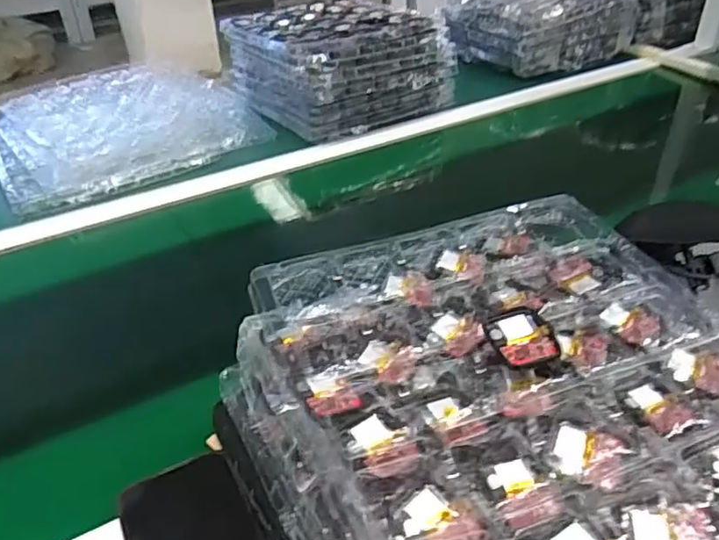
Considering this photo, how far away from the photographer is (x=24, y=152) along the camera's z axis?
813 mm

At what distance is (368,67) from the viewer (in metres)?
0.89

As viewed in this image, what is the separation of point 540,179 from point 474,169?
0.518 feet

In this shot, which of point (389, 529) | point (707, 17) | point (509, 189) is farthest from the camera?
point (509, 189)

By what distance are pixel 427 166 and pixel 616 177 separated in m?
0.63

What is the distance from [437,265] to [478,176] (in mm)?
1083

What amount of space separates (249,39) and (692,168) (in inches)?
38.19

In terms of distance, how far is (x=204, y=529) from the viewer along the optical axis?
0.41 m

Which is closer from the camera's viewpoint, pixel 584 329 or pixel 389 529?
pixel 389 529

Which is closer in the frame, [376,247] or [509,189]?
[376,247]

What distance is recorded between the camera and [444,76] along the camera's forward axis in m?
0.98

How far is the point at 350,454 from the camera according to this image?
322 millimetres

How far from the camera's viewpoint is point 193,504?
1.385ft

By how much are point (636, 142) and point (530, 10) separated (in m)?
0.49

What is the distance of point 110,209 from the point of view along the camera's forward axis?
796 mm

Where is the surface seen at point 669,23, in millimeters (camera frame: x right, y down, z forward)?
(633, -504, 1246)

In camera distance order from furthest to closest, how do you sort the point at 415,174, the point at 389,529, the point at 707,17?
the point at 707,17 > the point at 415,174 > the point at 389,529

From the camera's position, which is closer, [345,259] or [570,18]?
[345,259]

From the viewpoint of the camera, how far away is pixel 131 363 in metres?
1.02

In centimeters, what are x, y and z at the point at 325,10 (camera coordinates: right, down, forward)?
(-5.9, -45.1, 106.0)

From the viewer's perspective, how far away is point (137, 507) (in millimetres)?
411

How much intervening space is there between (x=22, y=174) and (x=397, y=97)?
53.2 centimetres

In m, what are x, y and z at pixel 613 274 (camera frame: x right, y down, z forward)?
(0.180, 0.003, 0.436)
